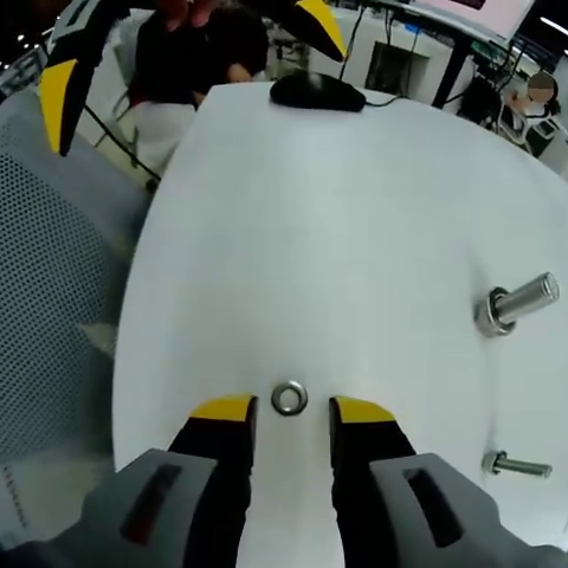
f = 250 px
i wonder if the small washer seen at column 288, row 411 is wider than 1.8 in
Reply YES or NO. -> NO.
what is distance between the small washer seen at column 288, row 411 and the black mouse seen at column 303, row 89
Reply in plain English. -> Around 11.6 in, point to point.
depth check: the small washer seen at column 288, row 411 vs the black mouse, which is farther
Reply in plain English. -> The black mouse.
